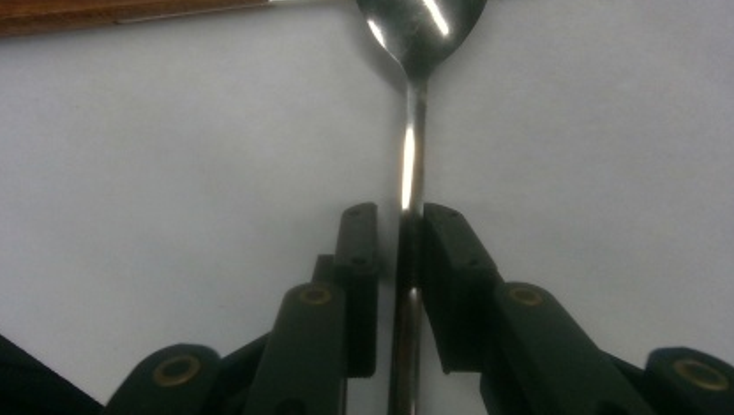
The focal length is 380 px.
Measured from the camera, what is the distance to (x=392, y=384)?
93mm

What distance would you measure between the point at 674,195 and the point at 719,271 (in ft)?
0.089

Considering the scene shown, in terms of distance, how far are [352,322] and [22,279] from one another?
10.8cm

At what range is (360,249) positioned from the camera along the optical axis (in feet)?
0.244

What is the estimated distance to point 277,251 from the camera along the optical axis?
0.369 ft

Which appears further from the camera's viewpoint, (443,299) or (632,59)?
(632,59)

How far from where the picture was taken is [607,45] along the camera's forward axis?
4.18 inches

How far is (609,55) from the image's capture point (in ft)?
0.349

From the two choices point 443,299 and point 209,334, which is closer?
point 443,299

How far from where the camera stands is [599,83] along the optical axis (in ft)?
0.352

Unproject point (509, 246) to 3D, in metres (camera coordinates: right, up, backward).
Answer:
(0.042, -0.011, -0.113)

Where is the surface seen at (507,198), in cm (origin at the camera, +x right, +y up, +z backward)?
(4.1, 0.3, -11.1)

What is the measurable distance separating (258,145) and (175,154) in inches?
0.95

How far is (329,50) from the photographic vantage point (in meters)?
0.106

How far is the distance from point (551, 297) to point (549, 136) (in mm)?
58

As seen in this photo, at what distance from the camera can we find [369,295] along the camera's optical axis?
7.0 cm

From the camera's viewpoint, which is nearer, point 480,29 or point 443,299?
point 443,299

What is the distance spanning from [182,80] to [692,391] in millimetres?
125

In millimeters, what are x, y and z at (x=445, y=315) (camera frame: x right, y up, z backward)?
(15, -20, -73)

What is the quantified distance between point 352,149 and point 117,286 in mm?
81

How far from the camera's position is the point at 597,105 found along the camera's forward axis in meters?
0.108
